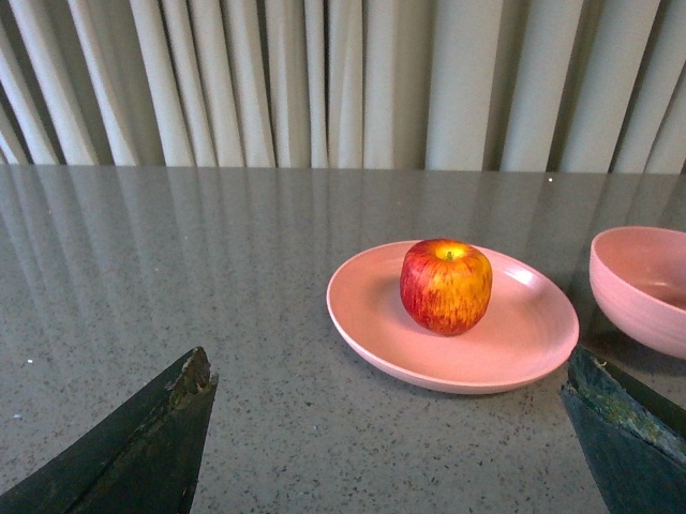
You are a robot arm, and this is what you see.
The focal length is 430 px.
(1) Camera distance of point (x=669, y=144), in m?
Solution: About 0.700 m
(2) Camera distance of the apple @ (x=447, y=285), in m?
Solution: About 0.304 m
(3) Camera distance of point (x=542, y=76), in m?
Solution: About 0.643 m
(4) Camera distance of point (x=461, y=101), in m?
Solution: About 0.665 m
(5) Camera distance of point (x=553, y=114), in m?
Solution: About 0.677 m
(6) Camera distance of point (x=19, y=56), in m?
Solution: About 0.664 m
